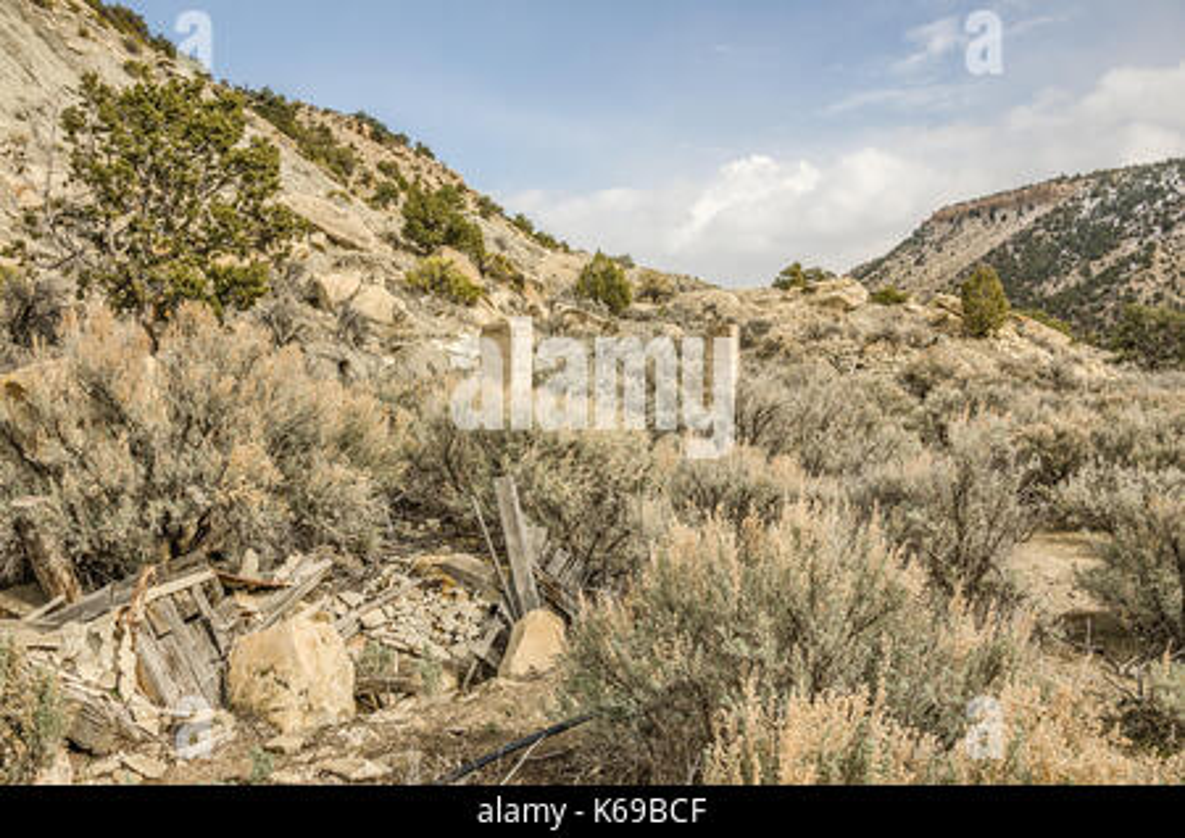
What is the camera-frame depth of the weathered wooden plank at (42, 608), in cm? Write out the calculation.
Opposite edges: (22, 620), (65, 597)
Real span across the view ≈ 29.8 cm
Span in the image = √((65 - 22)² + (620 - 597)²) = 49 px
Focal length ≈ 650 px
Distance from the camera = focal length · real span / span in the image = 650 · 29.8 / 49 = 395.3 cm
